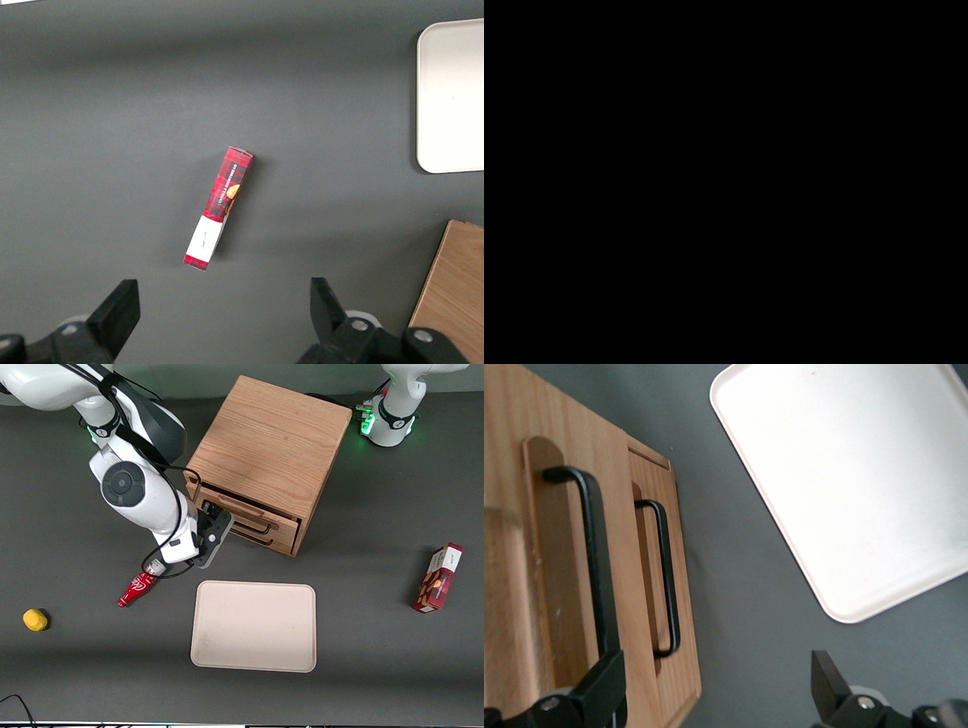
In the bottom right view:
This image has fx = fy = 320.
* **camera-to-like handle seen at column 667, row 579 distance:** 35.2 centimetres
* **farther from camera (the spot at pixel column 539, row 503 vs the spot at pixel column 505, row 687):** the spot at pixel column 539, row 503
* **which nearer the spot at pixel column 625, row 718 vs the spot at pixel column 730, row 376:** the spot at pixel column 625, row 718
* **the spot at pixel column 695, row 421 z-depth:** 46.3 centimetres
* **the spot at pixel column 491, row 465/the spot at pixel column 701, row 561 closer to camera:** the spot at pixel column 491, row 465
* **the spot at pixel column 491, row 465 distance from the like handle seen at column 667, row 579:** 19.8 centimetres
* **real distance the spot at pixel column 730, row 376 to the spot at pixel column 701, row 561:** 26.6 centimetres
